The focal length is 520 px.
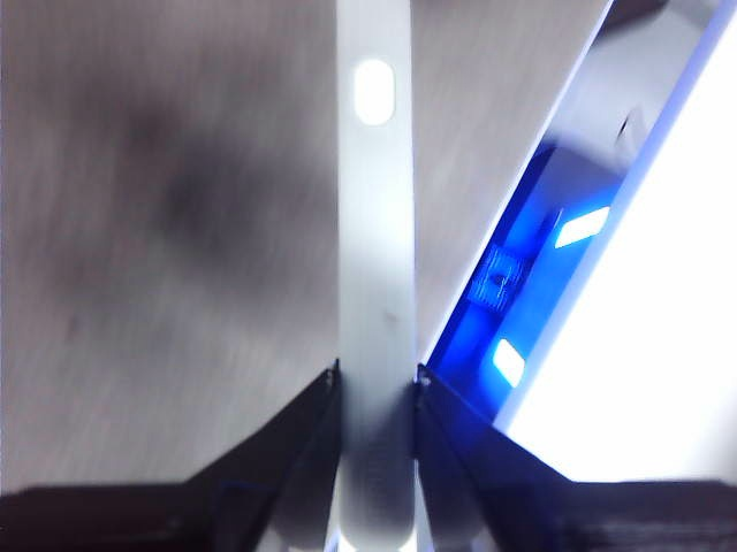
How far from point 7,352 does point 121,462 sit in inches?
2.89

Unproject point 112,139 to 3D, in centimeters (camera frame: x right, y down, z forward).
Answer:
(-12.0, -6.2, 23.8)

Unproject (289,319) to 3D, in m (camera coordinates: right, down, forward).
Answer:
(-0.041, 0.020, 0.242)

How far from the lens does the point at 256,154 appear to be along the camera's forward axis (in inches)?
9.40

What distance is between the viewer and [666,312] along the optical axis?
0.237 metres

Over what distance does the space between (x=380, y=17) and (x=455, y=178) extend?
0.431 ft

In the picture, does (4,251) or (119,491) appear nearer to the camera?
(119,491)

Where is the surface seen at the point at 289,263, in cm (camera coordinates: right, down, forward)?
(-4.0, -0.6, 24.1)

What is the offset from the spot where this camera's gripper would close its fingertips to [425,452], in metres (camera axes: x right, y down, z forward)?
(0.009, 0.008, -0.011)

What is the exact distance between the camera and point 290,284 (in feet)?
0.793

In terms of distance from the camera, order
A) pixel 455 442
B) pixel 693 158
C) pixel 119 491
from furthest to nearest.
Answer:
1. pixel 693 158
2. pixel 455 442
3. pixel 119 491

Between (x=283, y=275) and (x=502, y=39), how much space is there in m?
0.146

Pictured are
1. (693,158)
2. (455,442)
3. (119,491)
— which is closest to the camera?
(119,491)

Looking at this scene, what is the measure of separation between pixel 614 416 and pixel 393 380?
0.169m

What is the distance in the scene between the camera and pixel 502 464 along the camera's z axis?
0.274 feet

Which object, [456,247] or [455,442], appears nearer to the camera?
[455,442]

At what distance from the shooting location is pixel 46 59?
236mm

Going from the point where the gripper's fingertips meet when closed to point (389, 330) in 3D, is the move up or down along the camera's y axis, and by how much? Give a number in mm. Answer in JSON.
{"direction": "up", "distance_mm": 18}

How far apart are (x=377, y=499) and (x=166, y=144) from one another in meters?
0.191

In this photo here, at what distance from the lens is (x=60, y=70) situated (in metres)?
0.236

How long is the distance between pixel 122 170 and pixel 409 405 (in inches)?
7.48

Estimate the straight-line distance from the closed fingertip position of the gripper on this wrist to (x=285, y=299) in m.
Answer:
0.128

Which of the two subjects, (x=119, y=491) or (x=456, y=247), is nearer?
(x=119, y=491)

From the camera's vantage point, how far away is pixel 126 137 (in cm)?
23.8

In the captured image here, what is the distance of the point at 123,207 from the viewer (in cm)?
23.9

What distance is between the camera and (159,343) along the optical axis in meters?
0.242

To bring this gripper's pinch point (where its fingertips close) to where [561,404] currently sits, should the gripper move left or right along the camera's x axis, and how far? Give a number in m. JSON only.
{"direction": "right", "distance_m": 0.083}
